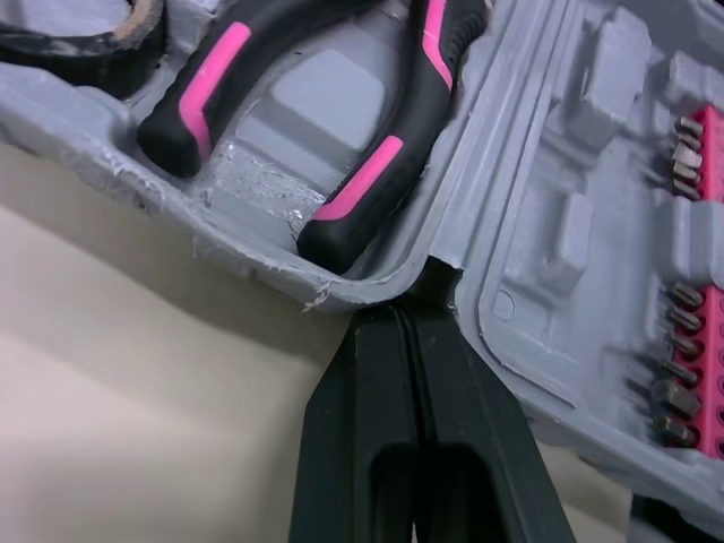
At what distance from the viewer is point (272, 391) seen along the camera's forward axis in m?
0.090

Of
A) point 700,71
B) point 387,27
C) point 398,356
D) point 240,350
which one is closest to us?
point 398,356

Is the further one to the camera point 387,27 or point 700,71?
point 700,71

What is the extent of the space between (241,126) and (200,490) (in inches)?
2.88

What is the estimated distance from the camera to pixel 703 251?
11.5 centimetres

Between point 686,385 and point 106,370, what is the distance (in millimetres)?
128

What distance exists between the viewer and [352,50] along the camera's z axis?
11.1cm

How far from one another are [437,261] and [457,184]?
0.064 ft

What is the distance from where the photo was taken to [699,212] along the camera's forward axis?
0.400 feet

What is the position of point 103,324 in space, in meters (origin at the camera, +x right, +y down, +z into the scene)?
(-0.050, 0.010, 0.086)

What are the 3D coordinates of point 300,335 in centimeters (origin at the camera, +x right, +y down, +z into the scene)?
(-1.2, 1.3, 9.3)

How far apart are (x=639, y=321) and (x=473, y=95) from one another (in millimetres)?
71

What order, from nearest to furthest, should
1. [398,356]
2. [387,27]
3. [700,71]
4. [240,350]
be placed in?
1. [398,356]
2. [240,350]
3. [387,27]
4. [700,71]

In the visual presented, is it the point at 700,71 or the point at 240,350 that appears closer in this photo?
the point at 240,350

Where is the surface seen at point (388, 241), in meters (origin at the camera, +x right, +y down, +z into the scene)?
(0.006, -0.007, 0.087)

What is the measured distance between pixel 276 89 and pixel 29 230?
0.188 ft

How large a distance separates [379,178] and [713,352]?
0.090m

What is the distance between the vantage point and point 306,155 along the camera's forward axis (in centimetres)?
9.9

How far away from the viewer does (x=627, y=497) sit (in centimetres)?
9.9

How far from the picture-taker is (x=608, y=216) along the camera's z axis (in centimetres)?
12.4

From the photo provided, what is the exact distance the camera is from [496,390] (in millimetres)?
64

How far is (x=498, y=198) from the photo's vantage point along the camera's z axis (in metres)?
0.094

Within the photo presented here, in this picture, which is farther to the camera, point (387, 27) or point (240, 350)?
point (387, 27)
